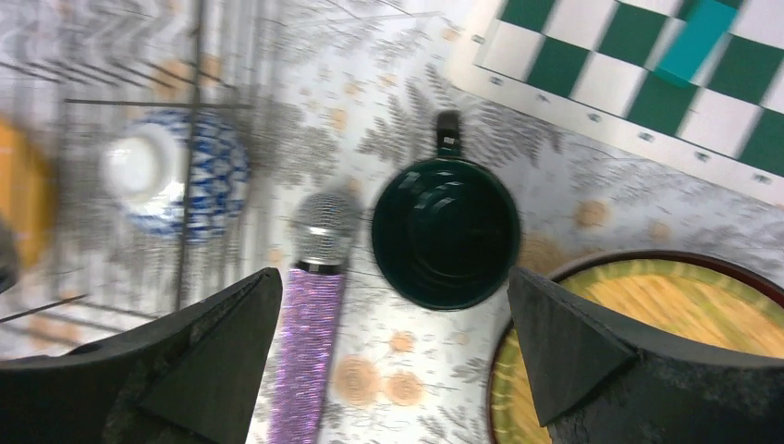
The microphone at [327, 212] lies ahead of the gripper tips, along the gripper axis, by 4.4 in.
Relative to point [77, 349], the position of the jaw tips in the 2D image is higher.
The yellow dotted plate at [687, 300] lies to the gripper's right.
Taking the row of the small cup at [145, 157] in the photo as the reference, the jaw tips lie below it.
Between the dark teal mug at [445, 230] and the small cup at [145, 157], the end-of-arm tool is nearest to the dark teal mug.
